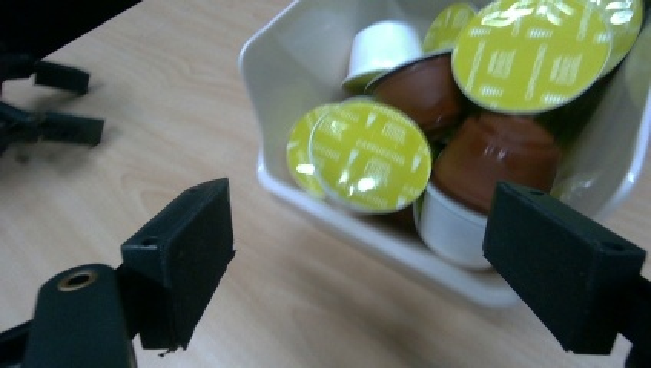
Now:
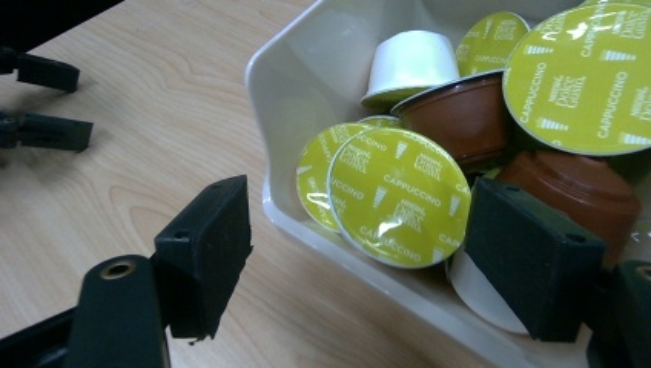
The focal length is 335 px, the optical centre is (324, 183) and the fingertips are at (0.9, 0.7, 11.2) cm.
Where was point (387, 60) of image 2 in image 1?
[362, 48]
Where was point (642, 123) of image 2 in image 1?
[557, 86]
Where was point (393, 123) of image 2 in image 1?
[367, 100]
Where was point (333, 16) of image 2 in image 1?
[315, 13]
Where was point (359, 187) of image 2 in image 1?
[335, 151]
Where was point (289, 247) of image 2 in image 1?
[283, 215]
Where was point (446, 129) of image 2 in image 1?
[409, 101]
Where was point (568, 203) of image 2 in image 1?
[504, 153]
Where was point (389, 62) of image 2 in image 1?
[363, 49]
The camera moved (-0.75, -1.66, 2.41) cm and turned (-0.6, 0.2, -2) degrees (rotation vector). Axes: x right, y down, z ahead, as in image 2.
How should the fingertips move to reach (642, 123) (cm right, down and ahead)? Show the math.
In image 1: (557, 86)
Lens distortion: small
Corrected for the turn = (557, 86) rotated by (0.6, -0.2, 2) degrees = (559, 91)
Parallax in x = 559 - 642 = -83 px
Pixels from centre = 559 - 324 = 235 px
Depth = (focal length * move right - pixels from centre * move ahead) / parallax = (335 * (-0.75) - 235 * 2.41) / (-83) = (-251.25 - 566.35) / (-83) = -817.6 / (-83) = 9.9 cm
Right of the camera = (x - centre x) * depth / focal length = (642 - 324) * 9.9 / 335 = 9.4 cm
Down from the camera = (y - centre y) * depth / focal length = (123 - 183) * 9.9 / 335 = -1.8 cm
From the fingertips = (right, down, depth) - fingertips = (9.4, -1.8, 9.9) - (0.9, 0.7, 11.2) = (8.5, -2.5, -1.3) cm
Would the fingertips close on that exact spot? no
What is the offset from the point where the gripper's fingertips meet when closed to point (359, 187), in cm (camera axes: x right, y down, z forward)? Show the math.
In image 1: (335, 151)
Lens distortion: small
Corrected for the turn = (335, 151) rotated by (0.6, -0.2, 2) degrees = (335, 148)
Parallax in y = 148 - 187 = -39 px
Pixels from centre = 148 - 183 = -35 px
Depth = (focal length * move down - pixels from centre * move ahead) / parallax = (335 * (-1.66) - (-35) * 2.41) / (-39) = (-556.1 - (-84.35)) / (-39) = -471.75 / (-39) = 12.1 cm
Right of the camera = (x - centre x) * depth / focal length = (359 - 324) * 12.1 / 335 = 1.3 cm
Down from the camera = (y - centre y) * depth / focal length = (187 - 183) * 12.1 / 335 = 0.1 cm
From the fingertips = (right, down, depth) - fingertips = (1.3, 0.1, 12.1) - (0.9, 0.7, 11.2) = (0.4, -0.6, 0.9) cm
Would the fingertips close on that exact spot? maybe
